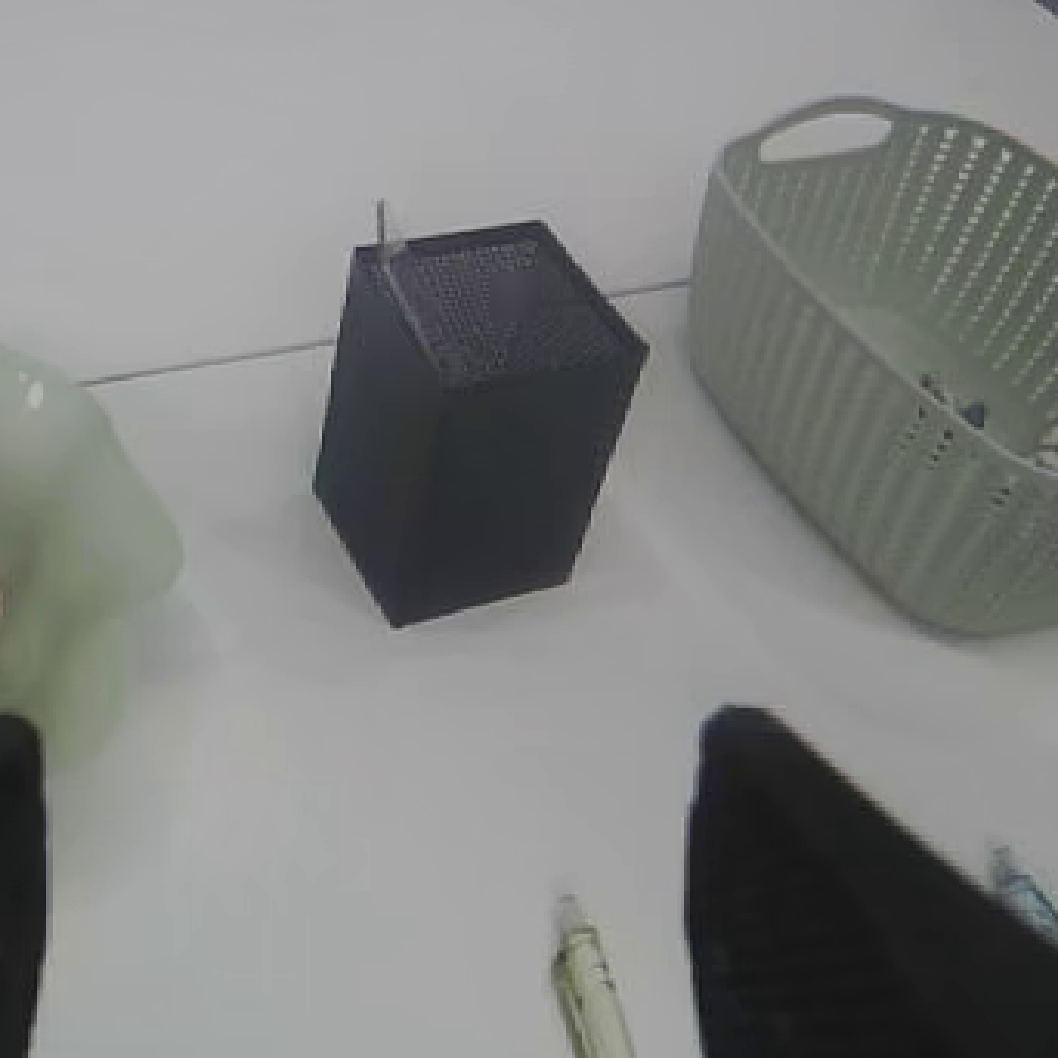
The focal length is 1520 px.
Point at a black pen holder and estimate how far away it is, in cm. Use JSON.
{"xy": [487, 369], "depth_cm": 44.7}
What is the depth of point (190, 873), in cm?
43.7
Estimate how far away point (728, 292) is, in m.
0.582
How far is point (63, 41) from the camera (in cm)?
76.5
